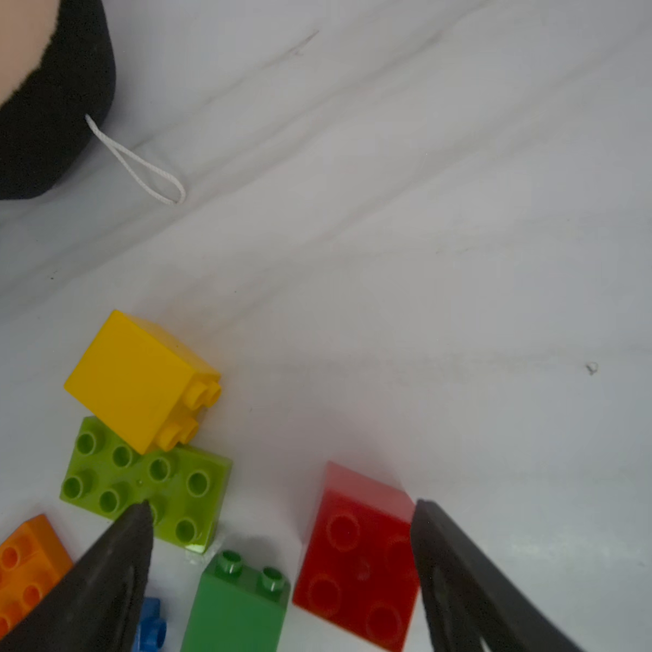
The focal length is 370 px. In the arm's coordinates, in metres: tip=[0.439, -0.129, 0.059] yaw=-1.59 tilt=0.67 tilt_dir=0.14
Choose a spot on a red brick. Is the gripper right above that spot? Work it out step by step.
Red brick: at (359, 558)
Where the gripper would land: (299, 481)
Error right in the picture ≈ 0.020 m
Error up in the picture ≈ -0.010 m
Picture right, in the arm's axes = (cos(yaw), sin(yaw)) = (cos(-1.59), sin(-1.59)) = (-0.019, -1.000)
Picture up, in the arm's axes = (-sin(yaw), cos(yaw)) = (1.000, -0.019)
Move = error right * picture right + error up * picture up = 0.020 * (-0.019, -1.000) + (-0.010) * (1.000, -0.019) = (-0.010, -0.020) m
New position = tip + move = (0.439, -0.129) + (-0.010, -0.020) = (0.429, -0.149) m
Length of the move = sqrt((-0.010)^2 + (-0.020)^2) = 0.022 m
Lined up (within 0.02 m)? 0.022 >= 0.02, so no
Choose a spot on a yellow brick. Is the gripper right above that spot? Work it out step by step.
Yellow brick: at (139, 379)
Where the gripper would land: (299, 481)
Error right in the picture ≈ -0.052 m
Error up in the picture ≈ 0.037 m
Picture right, in the arm's axes = (cos(yaw), sin(yaw)) = (cos(-1.59), sin(-1.59)) = (-0.019, -1.000)
Picture up, in the arm's axes = (-sin(yaw), cos(yaw)) = (1.000, -0.019)
Move = error right * picture right + error up * picture up = -0.052 * (-0.019, -1.000) + 0.037 * (1.000, -0.019) = (0.038, 0.051) m
New position = tip + move = (0.439, -0.129) + (0.038, 0.051) = (0.477, -0.078) m
Length of the move = sqrt(0.038^2 + 0.051^2) = 0.064 m
Lined up (within 0.02 m)? 0.064 >= 0.02, so no
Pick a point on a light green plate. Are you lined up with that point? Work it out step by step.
Light green plate: at (145, 486)
Where the gripper would land: (299, 481)
Error right in the picture ≈ -0.059 m
Error up in the picture ≈ -0.001 m
Picture right, in the arm's axes = (cos(yaw), sin(yaw)) = (cos(-1.59), sin(-1.59)) = (-0.019, -1.000)
Picture up, in the arm's axes = (-sin(yaw), cos(yaw)) = (1.000, -0.019)
Move = error right * picture right + error up * picture up = -0.059 * (-0.019, -1.000) + (-0.001) * (1.000, -0.019) = (0.000, 0.059) m
New position = tip + move = (0.439, -0.129) + (0.000, 0.059) = (0.439, -0.070) m
Length of the move = sqrt(0.000^2 + 0.059^2) = 0.059 m
Lined up (within 0.02 m)? 0.059 >= 0.02, so no
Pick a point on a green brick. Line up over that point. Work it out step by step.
Green brick: at (235, 603)
Where the gripper would land: (299, 481)
Error right in the picture ≈ -0.020 m
Error up in the picture ≈ -0.033 m
Picture right, in the arm's axes = (cos(yaw), sin(yaw)) = (cos(-1.59), sin(-1.59)) = (-0.019, -1.000)
Picture up, in the arm's axes = (-sin(yaw), cos(yaw)) = (1.000, -0.019)
Move = error right * picture right + error up * picture up = -0.020 * (-0.019, -1.000) + (-0.033) * (1.000, -0.019) = (-0.033, 0.021) m
New position = tip + move = (0.439, -0.129) + (-0.033, 0.021) = (0.406, -0.108) m
Length of the move = sqrt((-0.033)^2 + 0.021^2) = 0.039 m
Lined up already (within 0.02 m)? 0.039 >= 0.02, so no
